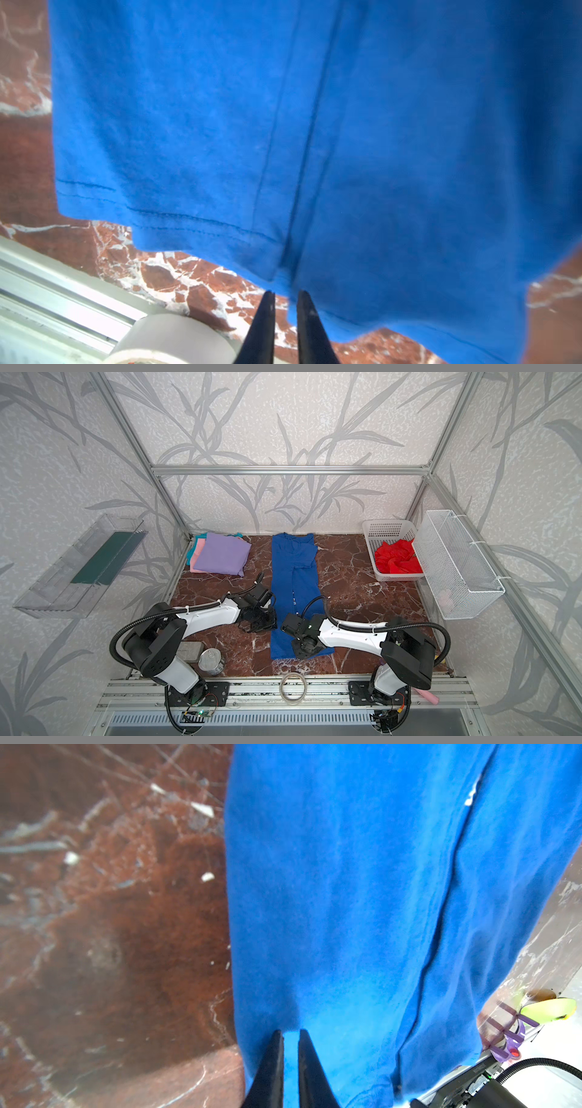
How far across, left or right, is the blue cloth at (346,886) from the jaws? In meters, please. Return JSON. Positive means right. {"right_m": 0.024}
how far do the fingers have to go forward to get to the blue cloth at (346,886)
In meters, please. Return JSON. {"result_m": 0.018}
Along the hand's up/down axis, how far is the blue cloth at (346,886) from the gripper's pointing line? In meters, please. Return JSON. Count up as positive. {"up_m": 0.064}
